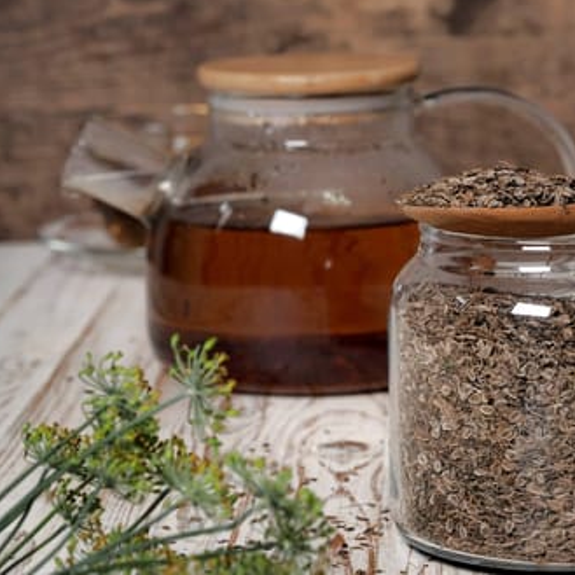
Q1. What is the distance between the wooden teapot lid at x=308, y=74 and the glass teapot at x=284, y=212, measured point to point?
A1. ~0.054m

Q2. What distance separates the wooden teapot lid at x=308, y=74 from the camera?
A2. ~0.923m

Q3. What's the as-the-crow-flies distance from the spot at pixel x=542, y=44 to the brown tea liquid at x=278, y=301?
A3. ~0.347m

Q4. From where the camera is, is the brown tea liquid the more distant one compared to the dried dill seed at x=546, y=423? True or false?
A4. true

